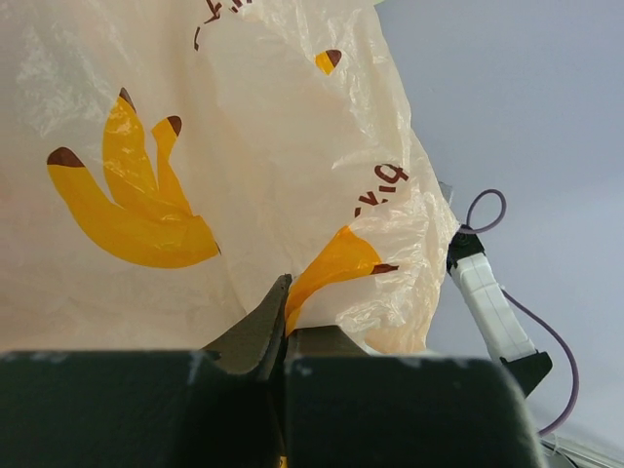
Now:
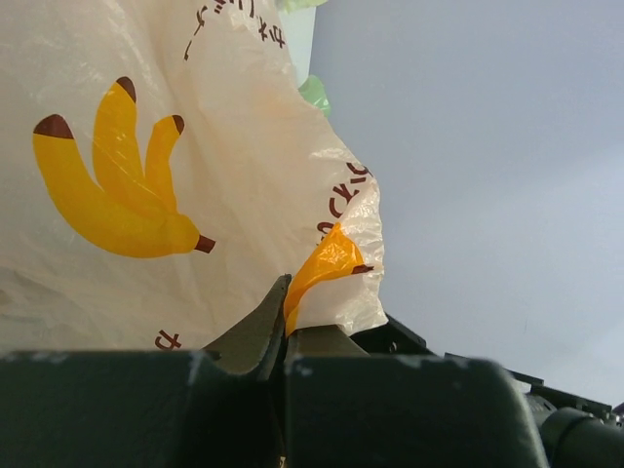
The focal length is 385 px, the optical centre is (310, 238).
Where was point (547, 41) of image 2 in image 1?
[607, 48]
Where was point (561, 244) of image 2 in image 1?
[609, 262]
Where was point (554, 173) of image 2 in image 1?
[605, 187]
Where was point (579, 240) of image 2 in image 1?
out of view
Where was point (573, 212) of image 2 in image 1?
out of view
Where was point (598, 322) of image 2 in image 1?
out of view
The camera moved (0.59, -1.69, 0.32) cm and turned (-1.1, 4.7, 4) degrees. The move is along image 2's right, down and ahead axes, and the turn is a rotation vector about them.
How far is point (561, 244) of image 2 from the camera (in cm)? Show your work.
In image 1: (609, 262)
Lens distortion: small
With the camera's turn undone = (609, 262) rotated by (1.1, -4.7, -4) degrees = (562, 235)
Parallax in y = 235 - 244 = -9 px, too small to triangulate
Depth: about 75.4 cm
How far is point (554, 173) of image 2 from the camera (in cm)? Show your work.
In image 1: (605, 187)
Lens distortion: small
With the camera's turn undone = (605, 187) rotated by (1.1, -4.7, -4) degrees = (554, 164)
Parallax in y = 164 - 173 = -9 px, too small to triangulate
Depth: about 71.9 cm
